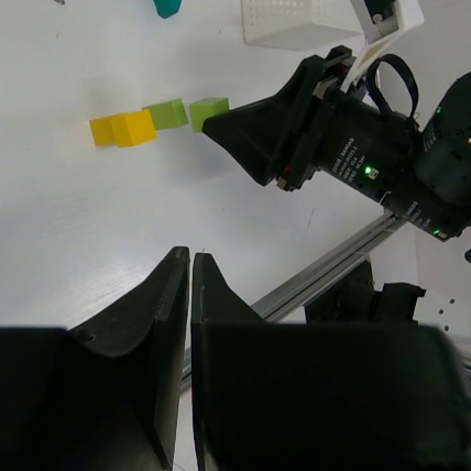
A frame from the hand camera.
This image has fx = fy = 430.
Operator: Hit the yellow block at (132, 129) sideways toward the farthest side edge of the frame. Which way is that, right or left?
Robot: right
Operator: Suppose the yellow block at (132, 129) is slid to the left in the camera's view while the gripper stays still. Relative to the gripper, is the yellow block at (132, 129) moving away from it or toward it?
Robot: away from it
